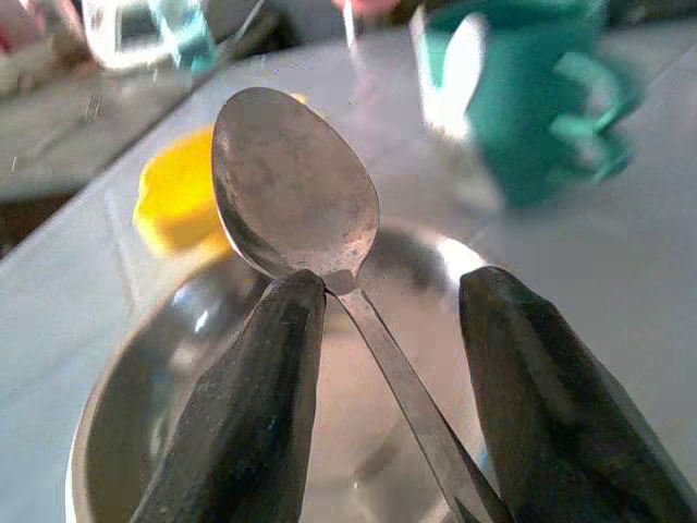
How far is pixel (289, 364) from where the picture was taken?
6.5cm
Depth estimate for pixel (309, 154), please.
15.0cm
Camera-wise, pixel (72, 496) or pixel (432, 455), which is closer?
Pixel (432, 455)
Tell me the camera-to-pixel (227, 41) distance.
75.9cm
